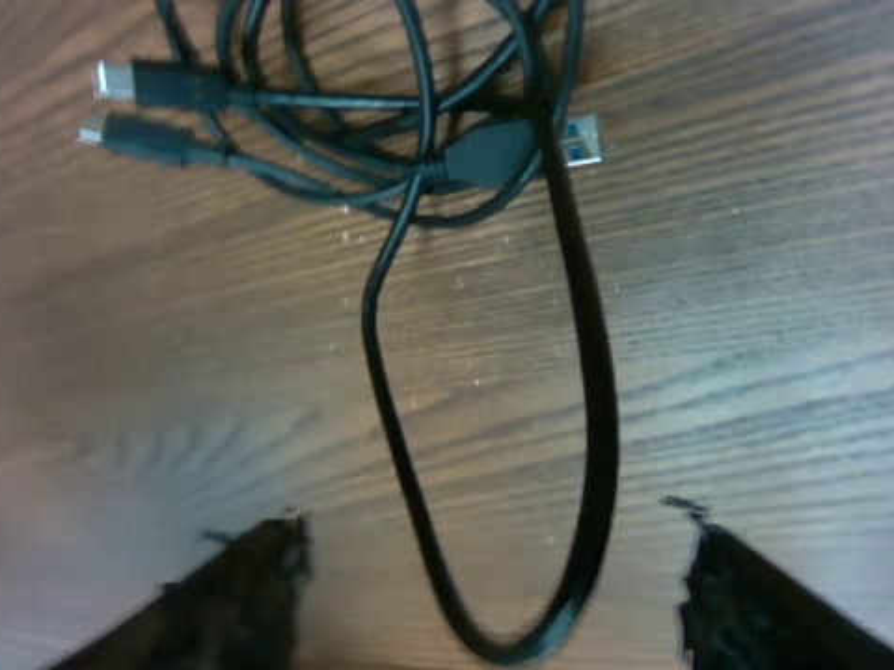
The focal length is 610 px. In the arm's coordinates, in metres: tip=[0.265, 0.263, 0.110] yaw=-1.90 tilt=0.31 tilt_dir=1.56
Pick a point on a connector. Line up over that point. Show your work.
Connector: pixel (149, 140)
Spot straight below the gripper: (612, 263)
Error right in the picture ≈ -0.133 m
Error up in the picture ≈ 0.038 m
Picture right, in the arm's axes = (cos(yaw), sin(yaw)) = (cos(-1.90), sin(-1.90)) = (-0.323, -0.946)
Picture up, in the arm's axes = (-sin(yaw), cos(yaw)) = (0.946, -0.323)
Move = error right × picture right + error up × picture up = -0.133 × (-0.323, -0.946) + 0.038 × (0.946, -0.323) = (0.079, 0.114) m
New position = tip + move = (0.265, 0.263) + (0.079, 0.114) = (0.344, 0.377) m
Length of the move = √(0.079² + 0.114²) = 0.139 m
Lined up already (within 0.02 m)? 0.139 ≥ 0.02, so no
